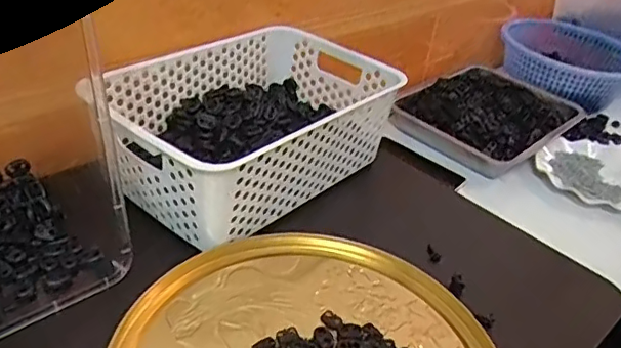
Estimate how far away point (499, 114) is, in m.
1.00
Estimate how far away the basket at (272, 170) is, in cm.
63.2
